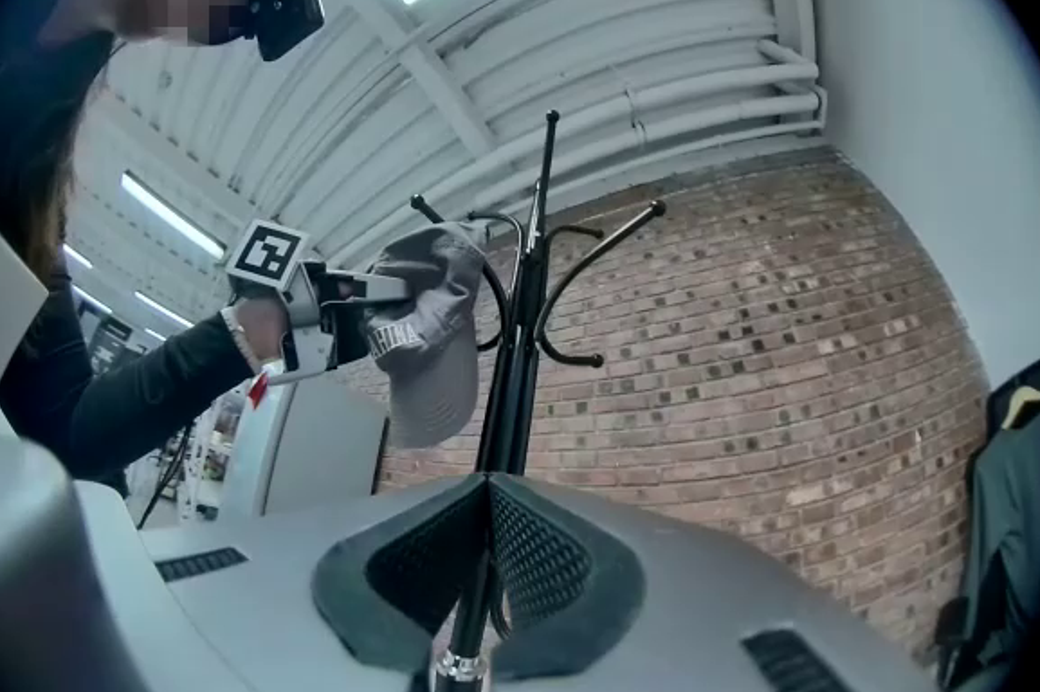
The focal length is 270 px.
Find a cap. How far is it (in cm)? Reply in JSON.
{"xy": [420, 341], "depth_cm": 26.6}
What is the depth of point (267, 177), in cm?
155.8
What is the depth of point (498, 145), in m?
1.445
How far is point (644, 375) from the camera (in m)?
0.830
